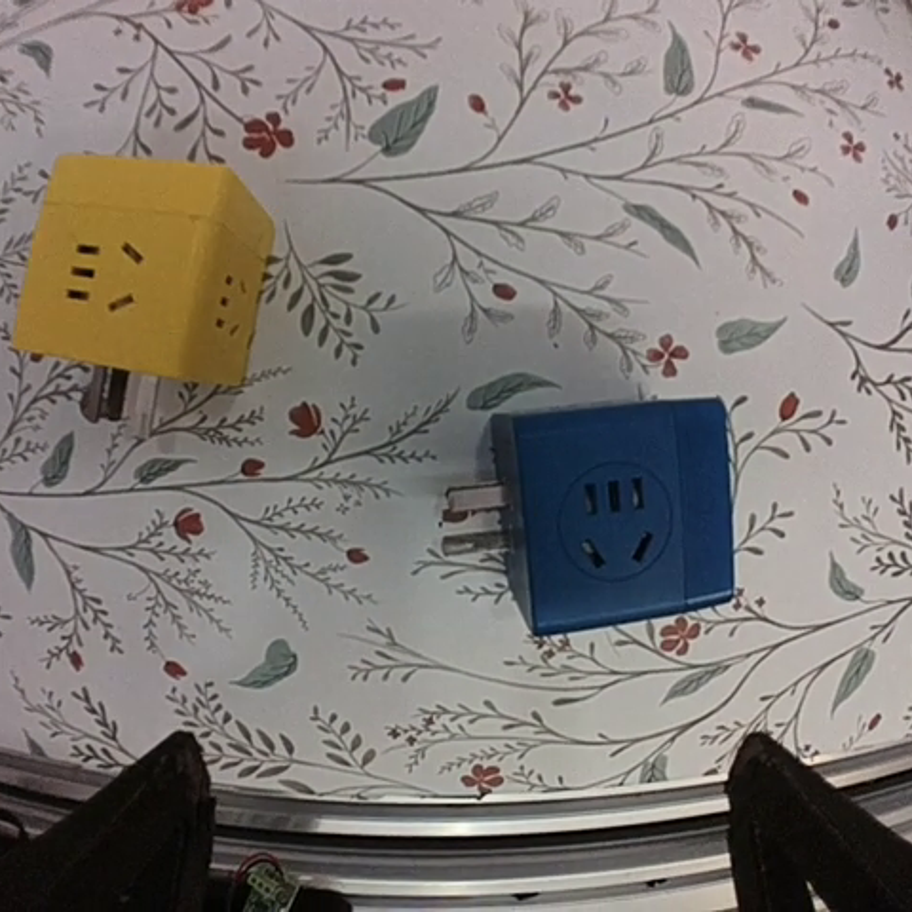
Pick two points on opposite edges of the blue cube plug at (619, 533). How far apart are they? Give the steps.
Real span ~ 5.8 cm
Endpoints: (608, 405), (627, 622)
Apparent span = sqrt((627 - 608)**2 + (622 - 405)**2) = 218 px
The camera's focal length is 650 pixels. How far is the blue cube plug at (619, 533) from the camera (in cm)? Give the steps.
Distance from the camera = focal length * real span / apparent span = 650 * 5.8 / 218 = 17.3 cm
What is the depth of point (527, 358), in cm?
21.9
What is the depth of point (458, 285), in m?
0.22
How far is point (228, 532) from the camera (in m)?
0.21
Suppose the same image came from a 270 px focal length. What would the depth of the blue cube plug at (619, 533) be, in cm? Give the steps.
Distance from the camera = focal length * real span / apparent span = 270 * 5.8 / 218 = 7.2 cm
